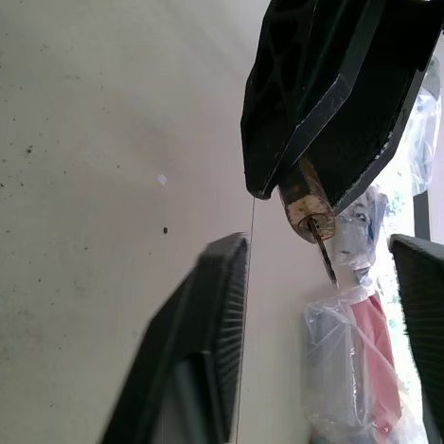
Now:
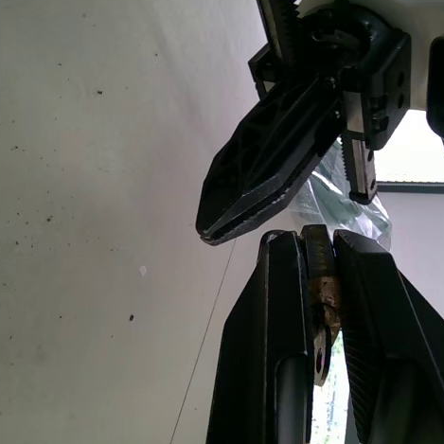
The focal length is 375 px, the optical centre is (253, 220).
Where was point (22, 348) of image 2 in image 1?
[56, 287]
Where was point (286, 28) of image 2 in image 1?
moved
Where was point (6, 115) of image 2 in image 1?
out of view
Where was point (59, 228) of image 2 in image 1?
[46, 157]
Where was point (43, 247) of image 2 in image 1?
[36, 182]
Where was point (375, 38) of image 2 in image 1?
out of view
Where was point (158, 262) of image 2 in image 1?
[176, 166]
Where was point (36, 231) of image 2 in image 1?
[20, 166]
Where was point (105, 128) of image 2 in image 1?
[56, 25]
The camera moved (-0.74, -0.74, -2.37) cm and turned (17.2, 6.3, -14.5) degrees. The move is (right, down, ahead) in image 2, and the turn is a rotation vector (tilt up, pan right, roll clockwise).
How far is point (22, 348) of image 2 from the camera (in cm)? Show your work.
In image 1: (56, 287)
Lens distortion: small
Corrected for the turn = (56, 287) rotated by (-17.2, -6.3, 14.5) degrees = (-49, 353)
Parallax in x = -49 - 22 = -71 px
Pixels from centre = -49 - 253 = -302 px
Depth = (focal length * move right - pixels from centre * move ahead) / parallax = (375 * (-0.74) - (-302) * (-2.37)) / (-71) = (-277.5 - 715.74) / (-71) = -993.24 / (-71) = 14.0 cm
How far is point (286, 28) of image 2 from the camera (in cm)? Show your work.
In image 1: it moved, so can't triangulate
Estimated depth: about 12.7 cm
